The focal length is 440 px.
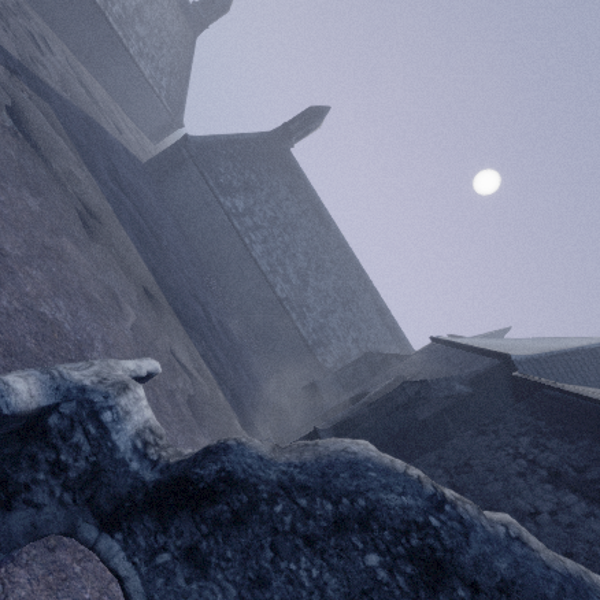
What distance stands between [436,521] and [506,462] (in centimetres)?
593

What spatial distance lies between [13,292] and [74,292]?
6.40ft

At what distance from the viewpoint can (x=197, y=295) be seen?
1960cm

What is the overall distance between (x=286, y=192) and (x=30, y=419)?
97.4ft

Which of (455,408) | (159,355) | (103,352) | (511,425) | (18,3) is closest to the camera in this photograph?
(103,352)

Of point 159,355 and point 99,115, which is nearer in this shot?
point 159,355

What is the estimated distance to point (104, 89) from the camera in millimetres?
30326

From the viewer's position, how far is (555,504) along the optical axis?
258 inches

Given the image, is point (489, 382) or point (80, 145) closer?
point (489, 382)

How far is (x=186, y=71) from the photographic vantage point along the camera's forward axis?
40061 mm

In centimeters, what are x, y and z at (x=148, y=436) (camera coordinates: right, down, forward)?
(-133, 119, 364)

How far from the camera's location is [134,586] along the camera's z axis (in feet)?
10.5

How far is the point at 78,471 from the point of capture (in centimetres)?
325

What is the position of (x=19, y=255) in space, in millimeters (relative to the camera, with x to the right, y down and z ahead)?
(-4898, -771, 7230)

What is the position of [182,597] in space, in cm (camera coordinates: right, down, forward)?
(-92, 232, 319)

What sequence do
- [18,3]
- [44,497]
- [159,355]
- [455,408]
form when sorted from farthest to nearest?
[18,3] → [455,408] → [159,355] → [44,497]

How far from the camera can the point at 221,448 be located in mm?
3394

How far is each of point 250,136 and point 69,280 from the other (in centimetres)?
2543

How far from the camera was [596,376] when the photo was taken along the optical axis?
45.7 feet

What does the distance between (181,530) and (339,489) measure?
50.2 inches

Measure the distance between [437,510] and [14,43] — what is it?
1925 centimetres

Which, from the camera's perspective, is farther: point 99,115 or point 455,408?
point 99,115

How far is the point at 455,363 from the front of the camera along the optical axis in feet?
46.7
